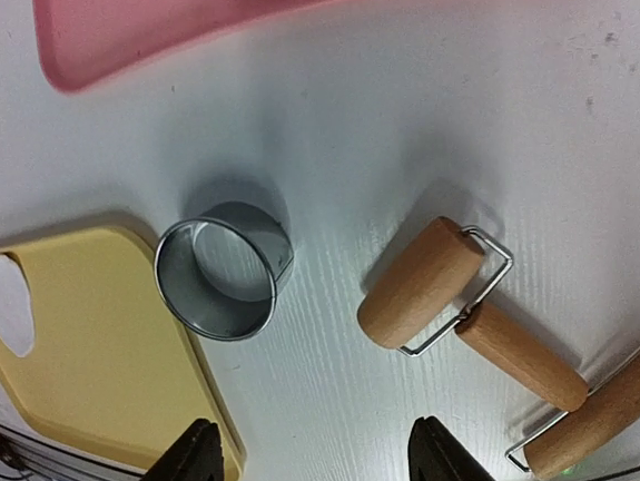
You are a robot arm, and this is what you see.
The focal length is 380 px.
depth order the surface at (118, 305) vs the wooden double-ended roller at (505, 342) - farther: the surface at (118, 305)
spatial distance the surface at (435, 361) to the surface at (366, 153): 13 cm
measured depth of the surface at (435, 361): 21 cm
